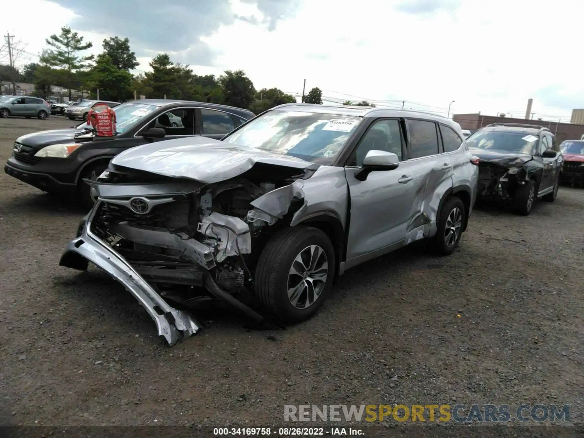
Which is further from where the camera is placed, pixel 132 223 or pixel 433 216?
pixel 433 216

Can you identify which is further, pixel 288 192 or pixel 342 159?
pixel 342 159

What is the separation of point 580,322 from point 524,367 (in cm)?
125

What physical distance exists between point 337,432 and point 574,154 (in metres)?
15.4

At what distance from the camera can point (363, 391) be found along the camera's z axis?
282 centimetres

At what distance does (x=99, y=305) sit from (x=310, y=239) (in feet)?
6.04

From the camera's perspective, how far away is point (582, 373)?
3.25 meters

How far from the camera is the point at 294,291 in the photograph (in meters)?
3.45

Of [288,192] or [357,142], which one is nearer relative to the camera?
[288,192]

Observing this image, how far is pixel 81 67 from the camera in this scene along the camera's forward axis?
189 feet

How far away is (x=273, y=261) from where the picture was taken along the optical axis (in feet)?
10.8

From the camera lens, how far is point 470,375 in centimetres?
310

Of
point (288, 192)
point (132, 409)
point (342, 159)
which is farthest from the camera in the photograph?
point (342, 159)

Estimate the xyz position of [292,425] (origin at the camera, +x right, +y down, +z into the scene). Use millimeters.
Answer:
(1, 1169, 2486)

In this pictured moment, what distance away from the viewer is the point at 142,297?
3.05 meters

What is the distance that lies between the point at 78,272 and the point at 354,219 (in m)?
2.72

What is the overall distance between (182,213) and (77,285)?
148cm

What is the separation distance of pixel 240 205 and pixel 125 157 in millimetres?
1131

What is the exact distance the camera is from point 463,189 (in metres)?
5.62

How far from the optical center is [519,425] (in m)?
2.64

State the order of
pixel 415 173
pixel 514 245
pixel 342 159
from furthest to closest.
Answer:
1. pixel 514 245
2. pixel 415 173
3. pixel 342 159

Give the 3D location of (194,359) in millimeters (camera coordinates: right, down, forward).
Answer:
(-666, 957, 3004)

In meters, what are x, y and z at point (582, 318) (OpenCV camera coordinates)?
(2.74, 0.94, 4.14)
